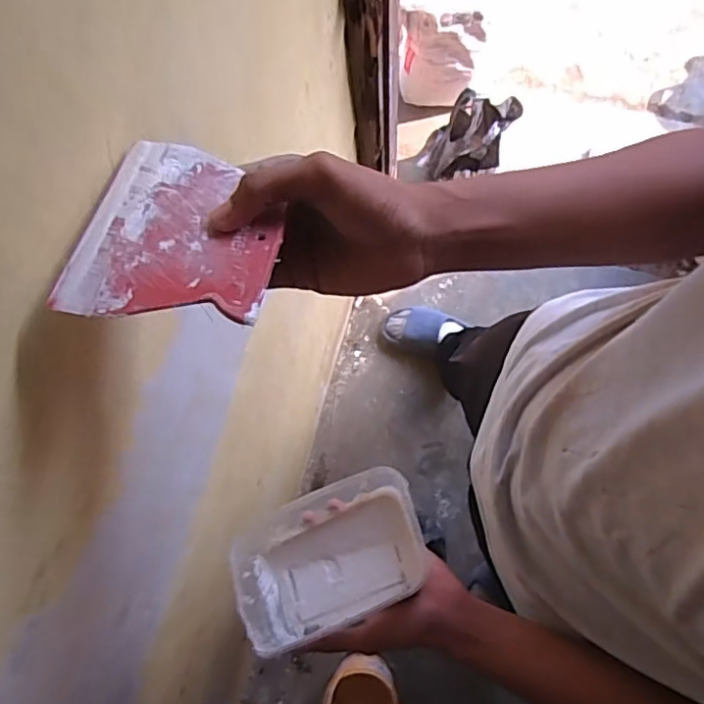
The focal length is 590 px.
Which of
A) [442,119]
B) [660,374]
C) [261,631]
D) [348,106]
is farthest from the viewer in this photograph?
[442,119]

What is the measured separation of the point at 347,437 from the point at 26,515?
1.052m

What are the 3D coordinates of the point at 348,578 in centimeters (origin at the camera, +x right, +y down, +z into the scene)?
(-0.3, 20.4, 52.1)

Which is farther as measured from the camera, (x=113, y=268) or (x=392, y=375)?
(x=392, y=375)

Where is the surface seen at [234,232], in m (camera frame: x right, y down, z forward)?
(-0.061, -0.062, 0.318)

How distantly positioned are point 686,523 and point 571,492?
90 mm

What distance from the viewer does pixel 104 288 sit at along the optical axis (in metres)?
0.301

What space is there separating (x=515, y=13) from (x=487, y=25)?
23.8cm

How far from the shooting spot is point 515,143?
5.170 ft

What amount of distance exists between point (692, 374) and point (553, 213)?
0.128 m

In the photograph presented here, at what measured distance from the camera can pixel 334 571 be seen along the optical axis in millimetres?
529

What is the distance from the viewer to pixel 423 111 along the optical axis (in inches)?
62.89

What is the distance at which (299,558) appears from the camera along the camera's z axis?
0.545 metres

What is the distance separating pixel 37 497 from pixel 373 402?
3.672 feet

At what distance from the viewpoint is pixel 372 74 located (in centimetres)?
86.1

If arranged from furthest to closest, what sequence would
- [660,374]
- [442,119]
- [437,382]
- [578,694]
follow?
[442,119] > [437,382] > [578,694] > [660,374]

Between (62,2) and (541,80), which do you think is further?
(541,80)

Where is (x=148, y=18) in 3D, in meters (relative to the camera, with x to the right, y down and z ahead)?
(-0.117, -0.192, 0.357)

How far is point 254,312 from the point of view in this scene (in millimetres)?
290

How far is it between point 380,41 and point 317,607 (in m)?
0.711

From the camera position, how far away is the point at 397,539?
524mm

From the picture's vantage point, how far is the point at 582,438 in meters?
0.376

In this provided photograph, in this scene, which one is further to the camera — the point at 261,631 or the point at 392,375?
the point at 392,375
